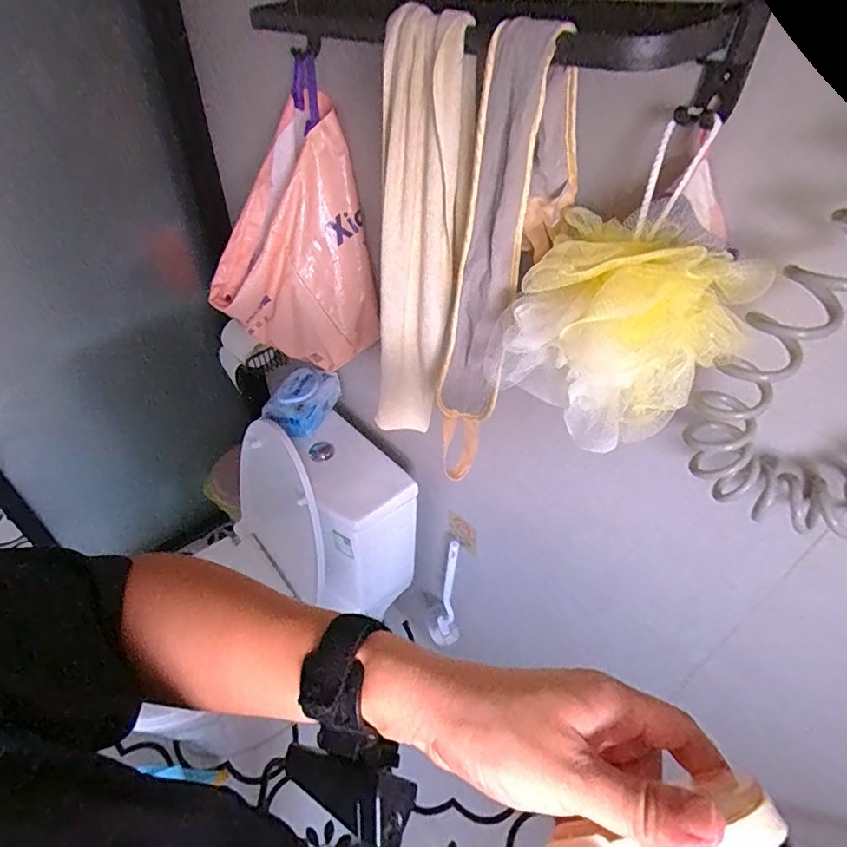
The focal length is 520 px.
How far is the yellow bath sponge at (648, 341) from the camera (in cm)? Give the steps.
Edges: (670, 225), (576, 444)
Real span: about 20.3 cm
Span in the image = sqrt((670 - 576)^2 + (444 - 225)^2) = 238 px
Depth = focal length * real span / span in the image = 520 * 20.3 / 238 = 44.4 cm
